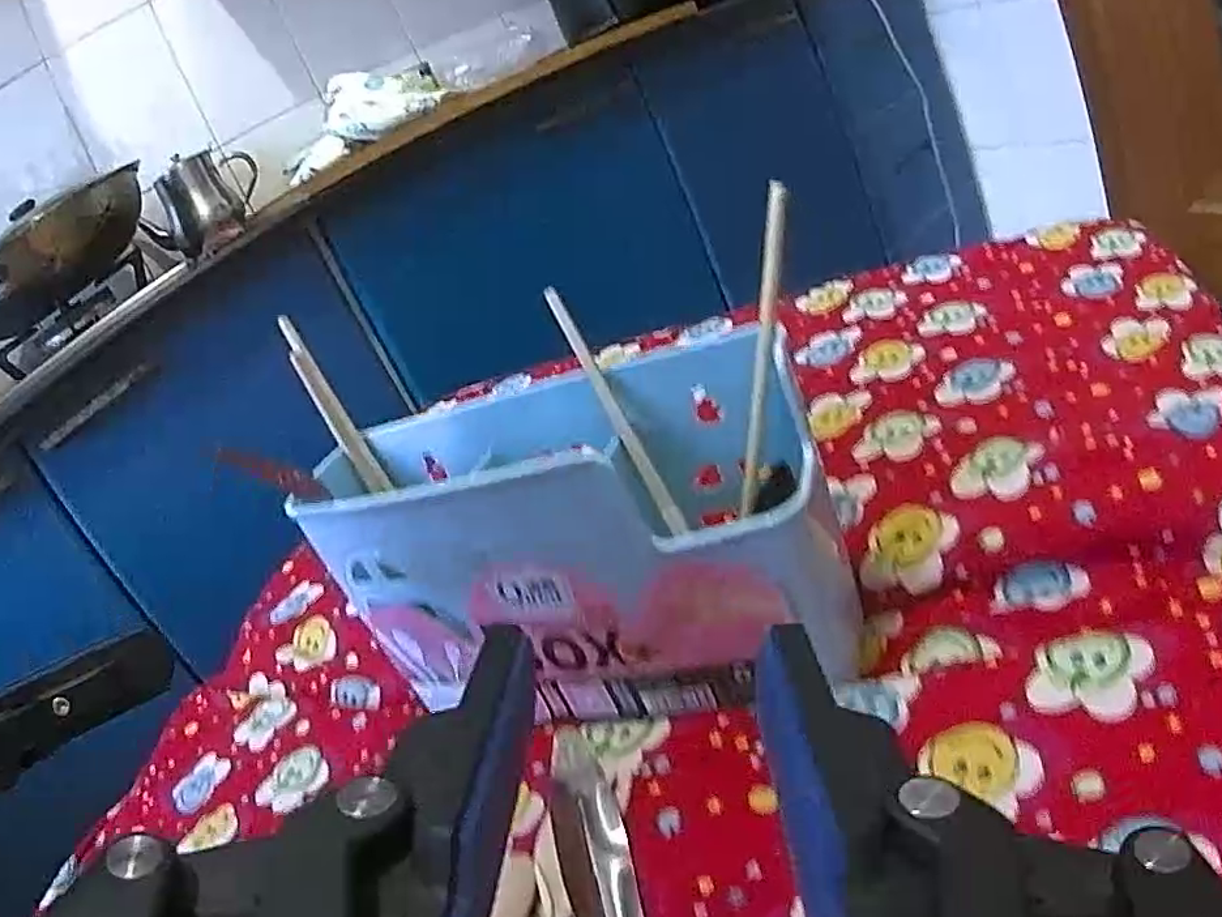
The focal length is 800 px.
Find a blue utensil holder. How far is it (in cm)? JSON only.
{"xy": [518, 514], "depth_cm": 24.3}
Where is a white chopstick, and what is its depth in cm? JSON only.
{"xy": [620, 425], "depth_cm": 28.0}
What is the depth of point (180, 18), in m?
1.013
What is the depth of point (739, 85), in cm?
109.2
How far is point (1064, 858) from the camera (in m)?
0.070
